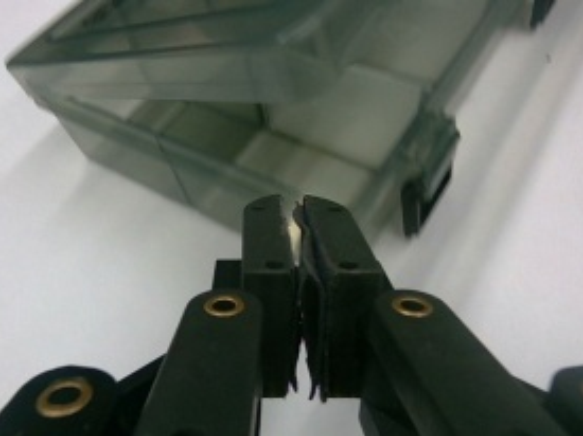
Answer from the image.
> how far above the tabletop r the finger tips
0.034 meters
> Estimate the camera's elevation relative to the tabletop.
0.134 meters
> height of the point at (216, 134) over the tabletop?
0.000 meters
